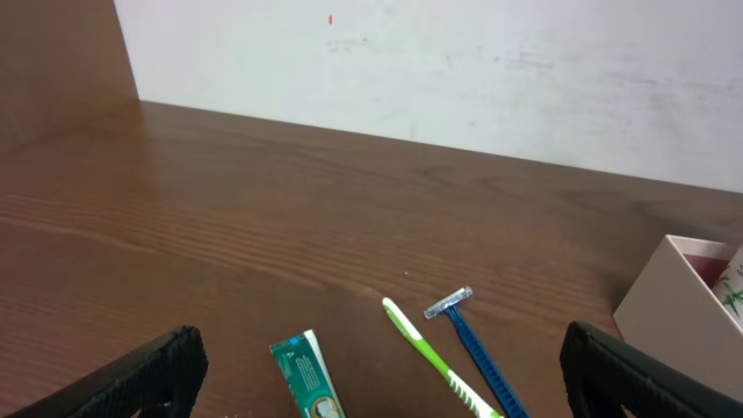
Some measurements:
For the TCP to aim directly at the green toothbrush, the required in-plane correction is 0.07 m right and 0.15 m down.
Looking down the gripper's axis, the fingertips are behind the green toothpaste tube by 0.12 m.
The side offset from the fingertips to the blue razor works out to 0.09 m right.
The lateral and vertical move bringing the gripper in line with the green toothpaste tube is 0.05 m left and 0.13 m down.
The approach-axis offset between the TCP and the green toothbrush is 0.09 m.
